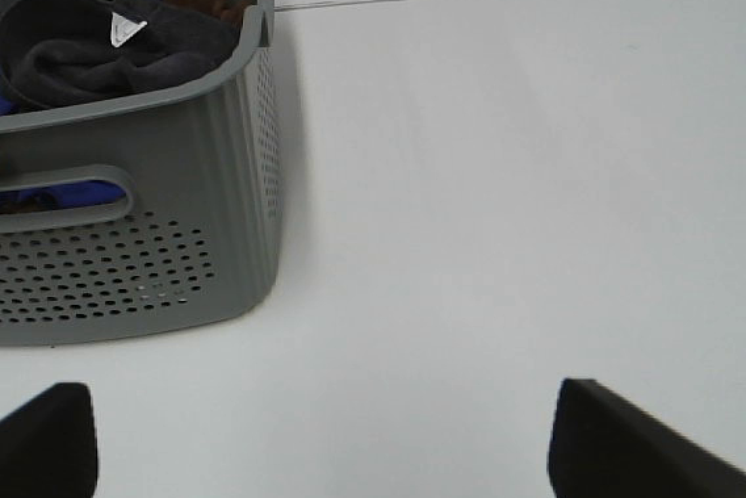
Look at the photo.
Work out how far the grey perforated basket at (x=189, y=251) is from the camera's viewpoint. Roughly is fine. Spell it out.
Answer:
thirty-seven centimetres
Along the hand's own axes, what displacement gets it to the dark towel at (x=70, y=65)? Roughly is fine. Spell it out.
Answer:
seventeen centimetres to the left, four centimetres up and thirty-seven centimetres forward
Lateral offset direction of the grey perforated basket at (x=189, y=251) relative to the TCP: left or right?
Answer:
left
